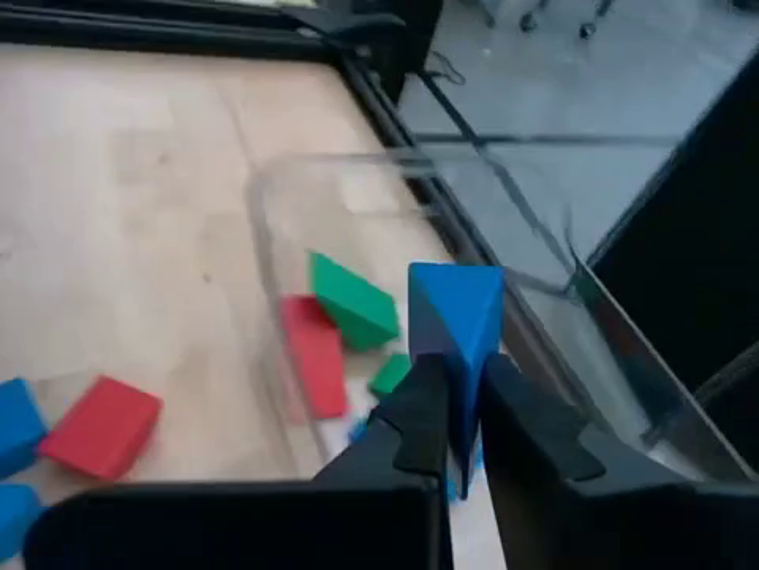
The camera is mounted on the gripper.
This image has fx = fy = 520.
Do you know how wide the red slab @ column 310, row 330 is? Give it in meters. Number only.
0.024

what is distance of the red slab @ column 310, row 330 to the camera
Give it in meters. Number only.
0.275

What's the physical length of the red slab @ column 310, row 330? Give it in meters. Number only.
0.064

